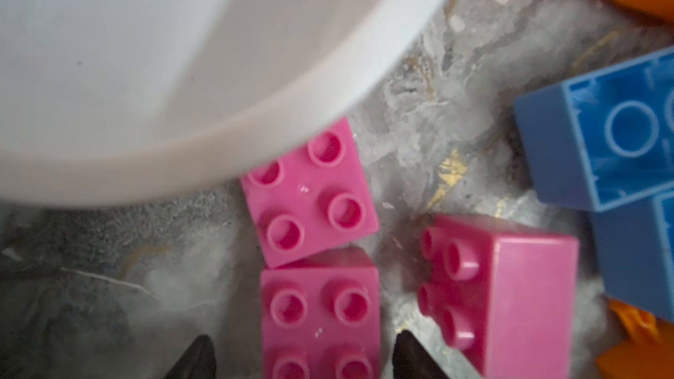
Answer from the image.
[request] How should the jaws travel relative to themselves to get to the small pink lego located at column 319, row 296 in centimeters? Number only. Positive means right and down and forward.
[reply] +0.5, -2.5, -0.3
[request] Does the light-blue rectangular studded plastic brick located at column 642, row 127 appear on the right-hand side relative to the gripper?
[reply] Yes.
[request] What's the distance between the gripper's fingertips and the pink near-cube brick located at column 307, row 193 in centimeters? Number only.
[reply] 4.8
[request] Depth of the light-blue rectangular studded plastic brick located at column 642, row 127 from the viewer in centimeters? Number only.
[reply] 7.9
